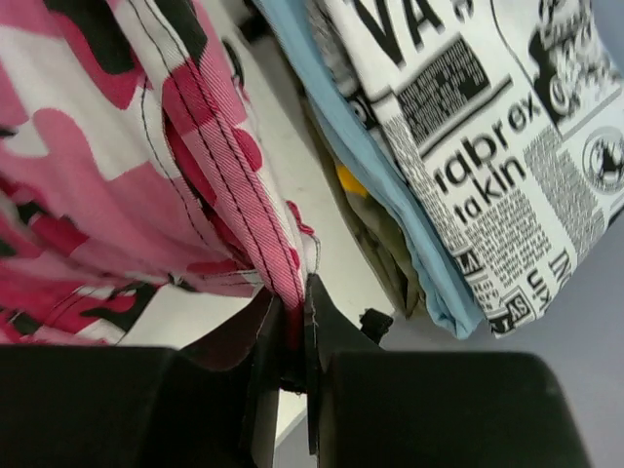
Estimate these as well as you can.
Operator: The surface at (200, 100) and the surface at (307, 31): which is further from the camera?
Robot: surface at (307, 31)
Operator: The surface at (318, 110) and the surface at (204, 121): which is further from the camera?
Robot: surface at (318, 110)
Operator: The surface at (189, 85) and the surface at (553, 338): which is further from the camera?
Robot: surface at (553, 338)
